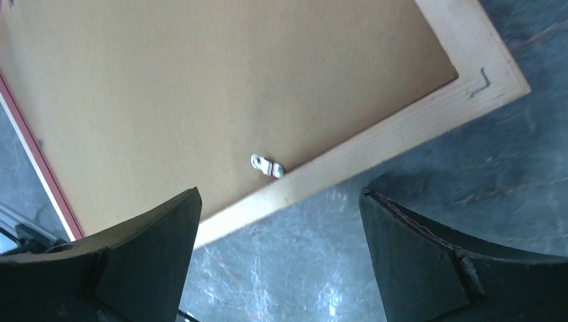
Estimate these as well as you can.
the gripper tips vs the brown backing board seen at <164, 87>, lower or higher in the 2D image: Lower.
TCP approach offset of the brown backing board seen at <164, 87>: 9 centimetres.
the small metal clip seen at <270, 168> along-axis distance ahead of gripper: 3 centimetres.
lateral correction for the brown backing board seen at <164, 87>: Left.
